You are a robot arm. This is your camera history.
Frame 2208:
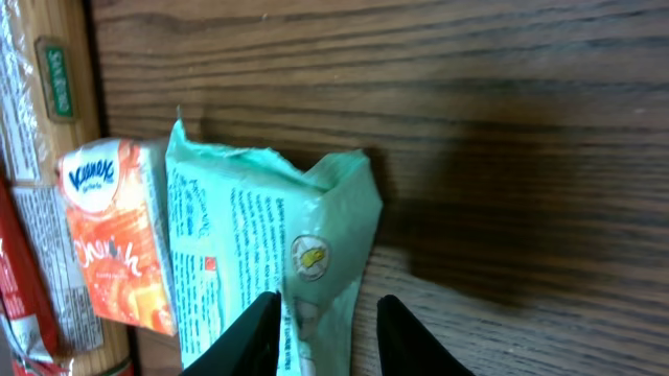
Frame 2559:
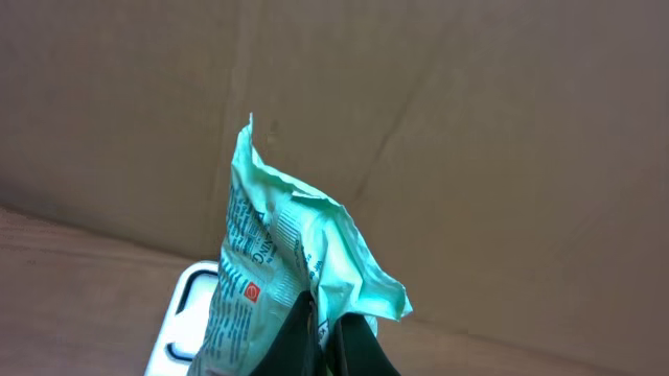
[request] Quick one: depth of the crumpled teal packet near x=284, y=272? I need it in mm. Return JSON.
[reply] {"estimate_mm": 99}
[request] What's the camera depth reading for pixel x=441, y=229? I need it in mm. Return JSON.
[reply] {"estimate_mm": 365}
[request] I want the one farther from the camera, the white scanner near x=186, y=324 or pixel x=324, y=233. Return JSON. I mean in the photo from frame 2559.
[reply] {"estimate": "white scanner near x=186, y=324"}
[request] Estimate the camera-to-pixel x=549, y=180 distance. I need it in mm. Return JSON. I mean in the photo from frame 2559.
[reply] {"estimate_mm": 310}
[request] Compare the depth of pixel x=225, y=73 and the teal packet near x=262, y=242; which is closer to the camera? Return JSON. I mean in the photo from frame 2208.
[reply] {"estimate": "teal packet near x=262, y=242"}
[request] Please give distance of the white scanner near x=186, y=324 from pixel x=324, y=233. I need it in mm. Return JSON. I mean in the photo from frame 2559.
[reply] {"estimate_mm": 282}
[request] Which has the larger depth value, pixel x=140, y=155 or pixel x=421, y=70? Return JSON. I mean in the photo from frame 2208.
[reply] {"estimate": "pixel x=140, y=155"}
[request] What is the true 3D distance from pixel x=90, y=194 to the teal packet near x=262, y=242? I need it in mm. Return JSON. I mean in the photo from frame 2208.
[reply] {"estimate_mm": 79}
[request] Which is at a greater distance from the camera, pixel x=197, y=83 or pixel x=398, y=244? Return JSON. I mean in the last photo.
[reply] {"estimate": "pixel x=398, y=244"}
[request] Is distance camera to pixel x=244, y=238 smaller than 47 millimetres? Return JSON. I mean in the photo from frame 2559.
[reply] {"estimate": false}
